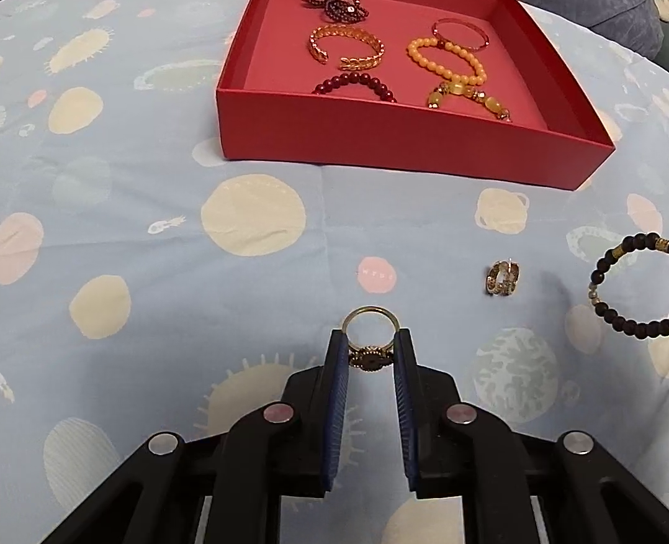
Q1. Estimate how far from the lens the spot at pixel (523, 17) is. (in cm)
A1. It's 26 centimetres away.

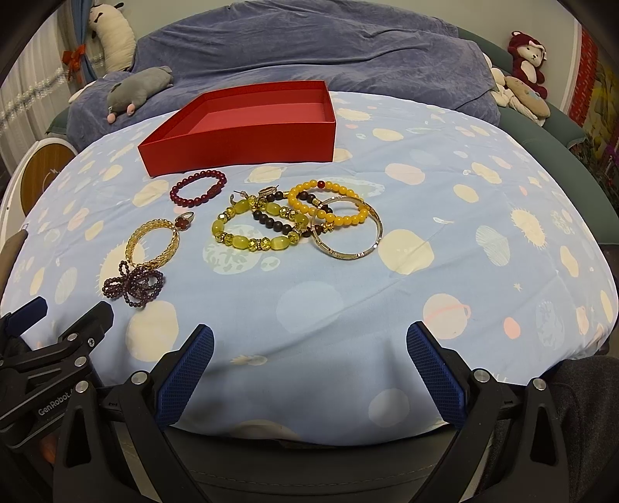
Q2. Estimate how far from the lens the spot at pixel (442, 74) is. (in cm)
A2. It's 79 centimetres away.

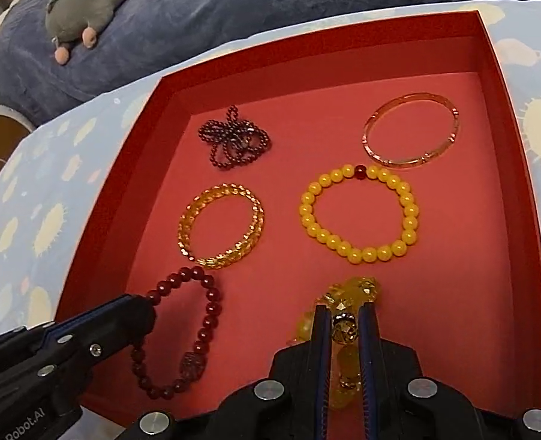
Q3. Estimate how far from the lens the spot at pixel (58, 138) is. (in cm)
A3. It's 47 centimetres away.

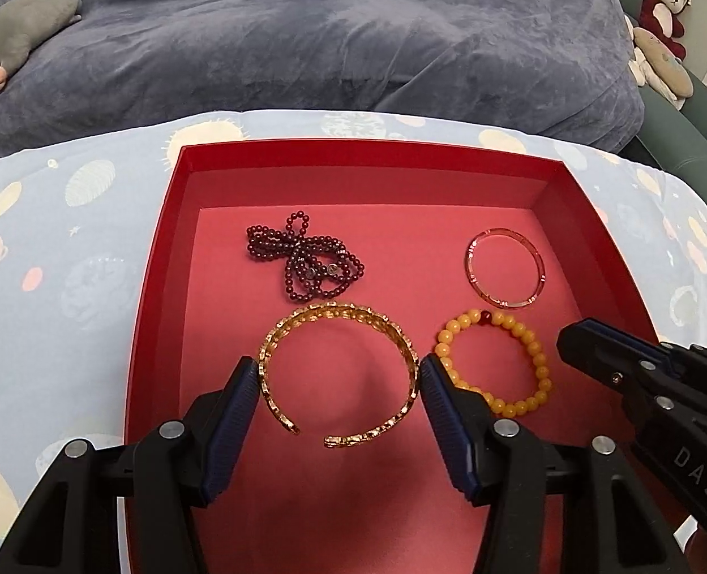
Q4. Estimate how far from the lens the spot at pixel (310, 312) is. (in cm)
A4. It's 14 centimetres away.

